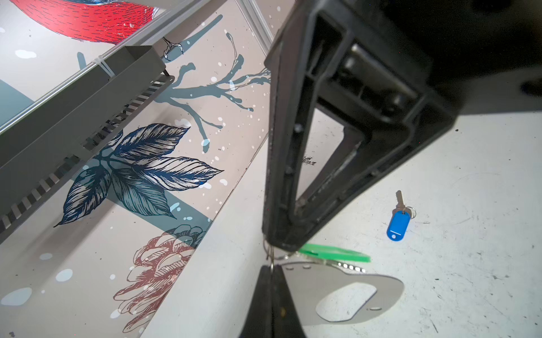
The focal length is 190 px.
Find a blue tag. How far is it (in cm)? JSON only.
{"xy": [396, 231], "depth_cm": 29.6}
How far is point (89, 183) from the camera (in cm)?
41.3
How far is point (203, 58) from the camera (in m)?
0.568
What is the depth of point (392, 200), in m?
0.330
